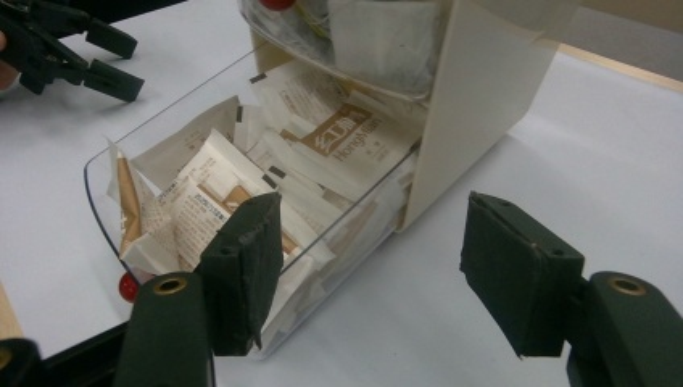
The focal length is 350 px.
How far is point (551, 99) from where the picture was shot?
1.029 feet

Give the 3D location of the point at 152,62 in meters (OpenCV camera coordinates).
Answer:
(-0.191, -0.133, 0.352)

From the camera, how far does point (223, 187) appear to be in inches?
6.57

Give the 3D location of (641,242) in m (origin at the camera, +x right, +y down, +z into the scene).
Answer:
(0.187, 0.031, 0.216)

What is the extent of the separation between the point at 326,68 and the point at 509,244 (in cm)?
10.5

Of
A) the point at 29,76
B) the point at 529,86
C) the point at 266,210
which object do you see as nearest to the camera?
the point at 266,210

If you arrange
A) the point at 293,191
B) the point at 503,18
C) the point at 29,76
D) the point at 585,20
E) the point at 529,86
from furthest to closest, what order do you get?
the point at 585,20
the point at 29,76
the point at 529,86
the point at 293,191
the point at 503,18

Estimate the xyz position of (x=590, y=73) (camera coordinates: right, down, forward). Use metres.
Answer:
(0.246, -0.118, 0.343)

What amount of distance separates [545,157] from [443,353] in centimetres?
17.5

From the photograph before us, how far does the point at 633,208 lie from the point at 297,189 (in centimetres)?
22.7

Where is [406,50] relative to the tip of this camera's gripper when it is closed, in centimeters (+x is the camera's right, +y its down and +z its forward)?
(1.4, -5.5, 0.7)

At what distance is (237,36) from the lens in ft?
1.28

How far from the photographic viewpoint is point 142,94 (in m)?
0.32

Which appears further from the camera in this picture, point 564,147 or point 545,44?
point 564,147

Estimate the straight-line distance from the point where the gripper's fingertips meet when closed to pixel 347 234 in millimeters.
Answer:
47

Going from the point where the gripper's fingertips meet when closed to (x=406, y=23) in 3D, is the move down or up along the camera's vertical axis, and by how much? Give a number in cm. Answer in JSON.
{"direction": "up", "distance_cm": 6.2}

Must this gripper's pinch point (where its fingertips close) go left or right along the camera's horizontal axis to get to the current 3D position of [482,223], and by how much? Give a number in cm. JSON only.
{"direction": "right", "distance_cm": 2.7}

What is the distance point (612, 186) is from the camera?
246 millimetres

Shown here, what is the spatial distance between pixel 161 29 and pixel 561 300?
46.2cm

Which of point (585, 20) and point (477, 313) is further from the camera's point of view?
point (585, 20)

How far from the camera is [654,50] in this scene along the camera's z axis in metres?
1.21

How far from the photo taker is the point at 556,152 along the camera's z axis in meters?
0.27

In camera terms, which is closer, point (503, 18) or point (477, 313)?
point (503, 18)

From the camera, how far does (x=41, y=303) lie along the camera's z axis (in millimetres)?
188

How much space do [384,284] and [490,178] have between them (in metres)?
0.12

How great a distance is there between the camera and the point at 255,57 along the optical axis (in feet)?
0.67

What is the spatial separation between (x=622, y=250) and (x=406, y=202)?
14.5cm
